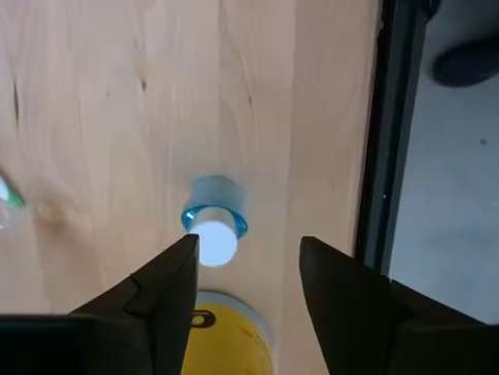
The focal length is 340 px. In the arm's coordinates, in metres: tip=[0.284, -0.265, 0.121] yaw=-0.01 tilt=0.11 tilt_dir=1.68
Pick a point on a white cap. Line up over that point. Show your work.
White cap: pixel (212, 227)
Going straight down, the gripper lands at: (235, 174)
Error right in the image ~ -0.013 m
Error up in the image ~ -0.007 m
Image right, in the arm's axes = (cos(yaw), sin(yaw)) = (cos(-0.01), sin(-0.01)) = (1.000, -0.010)
Image up, in the arm's axes = (-sin(yaw), cos(yaw)) = (0.010, 1.000)
Move = error right * image right + error up * image up = -0.013 * (1.000, -0.010) + (-0.007) * (0.010, 1.000) = (-0.013, -0.007) m
Target = tip + move = (0.284, -0.265) + (-0.013, -0.007) = (0.271, -0.272) m
Distance to move = sqrt((-0.013)**2 + (-0.007)**2) = 0.015 m
Lined up before the move (within 0.02 m)? 0.015 < 0.02, so yes
